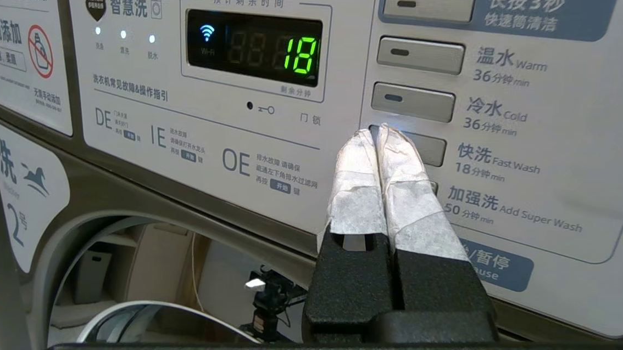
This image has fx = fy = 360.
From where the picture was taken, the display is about 166mm away.
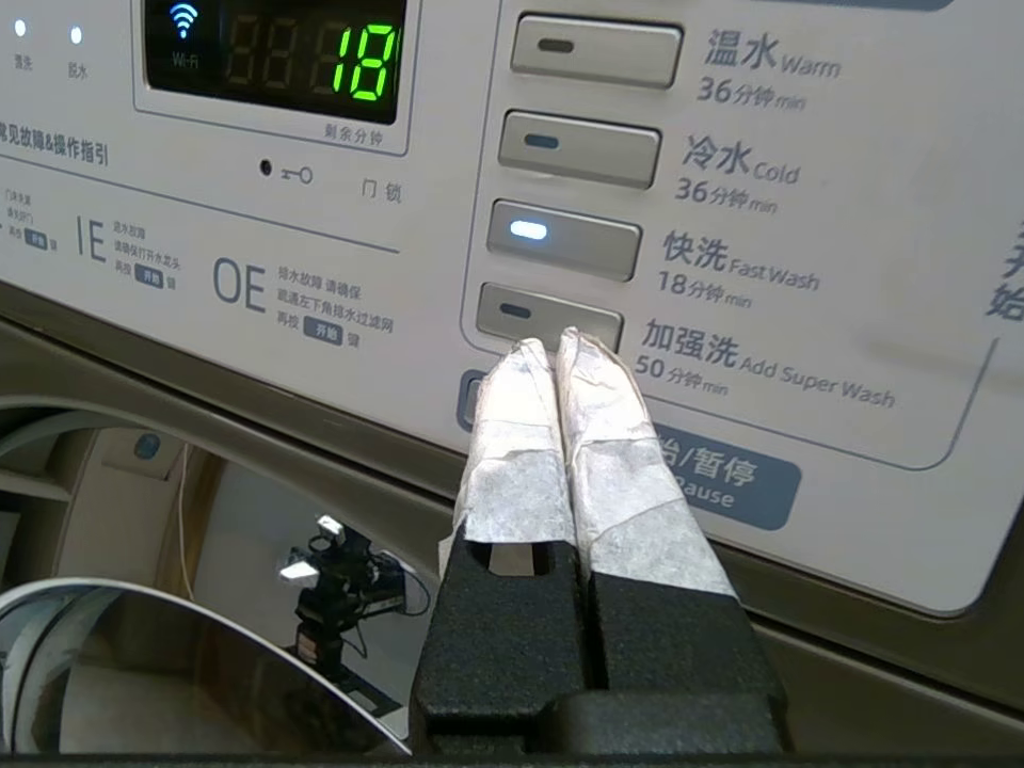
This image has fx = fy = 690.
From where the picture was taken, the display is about 154mm away.
